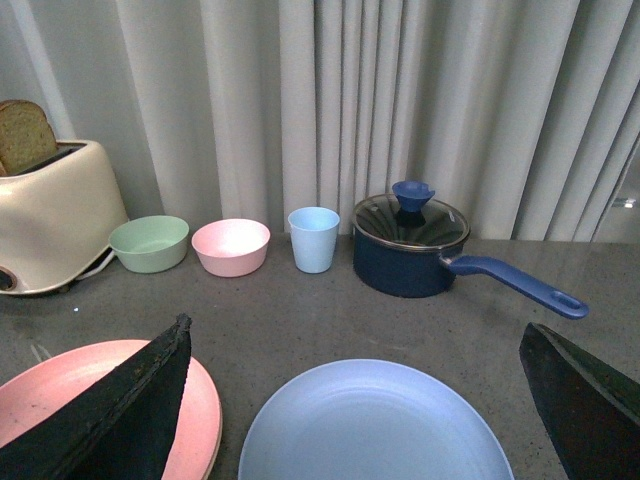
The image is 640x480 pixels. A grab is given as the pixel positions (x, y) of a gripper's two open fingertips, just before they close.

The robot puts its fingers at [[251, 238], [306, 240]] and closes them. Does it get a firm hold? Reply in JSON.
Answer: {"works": false, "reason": "slips"}

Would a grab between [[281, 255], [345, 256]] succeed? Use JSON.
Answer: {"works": false, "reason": "misses"}

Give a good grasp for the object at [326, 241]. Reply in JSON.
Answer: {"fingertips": [[282, 245], [343, 245]]}

